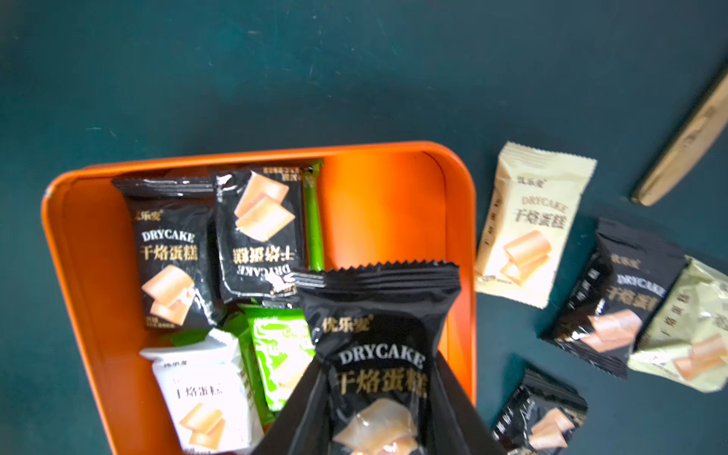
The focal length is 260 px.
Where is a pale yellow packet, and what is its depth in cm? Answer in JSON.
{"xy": [542, 179], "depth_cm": 14.7}
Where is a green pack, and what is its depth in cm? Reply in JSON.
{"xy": [281, 335], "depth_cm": 16.3}
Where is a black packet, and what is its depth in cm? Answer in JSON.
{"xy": [635, 264], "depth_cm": 14.8}
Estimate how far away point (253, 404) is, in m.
0.163
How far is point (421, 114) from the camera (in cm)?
15.8
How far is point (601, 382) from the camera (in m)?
0.186
